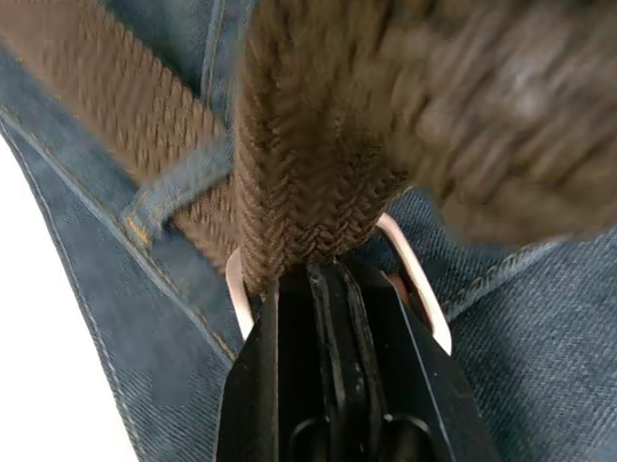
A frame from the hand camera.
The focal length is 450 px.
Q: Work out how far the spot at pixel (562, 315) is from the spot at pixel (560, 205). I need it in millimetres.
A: About 58 mm
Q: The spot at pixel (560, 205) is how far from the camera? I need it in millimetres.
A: About 53 mm
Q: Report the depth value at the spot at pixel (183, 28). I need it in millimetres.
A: About 158 mm
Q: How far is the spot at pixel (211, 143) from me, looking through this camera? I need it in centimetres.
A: About 12.1 cm
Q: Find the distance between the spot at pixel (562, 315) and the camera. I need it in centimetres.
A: About 10.0 cm
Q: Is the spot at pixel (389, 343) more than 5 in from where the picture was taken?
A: No
